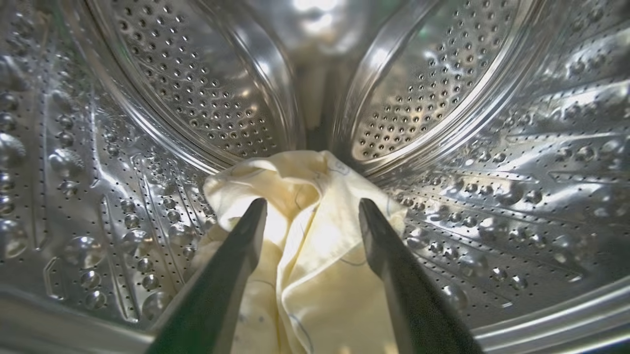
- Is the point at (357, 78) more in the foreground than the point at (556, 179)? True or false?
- False
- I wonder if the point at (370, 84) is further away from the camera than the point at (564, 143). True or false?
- True
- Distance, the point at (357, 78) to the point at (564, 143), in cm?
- About 20.1 cm
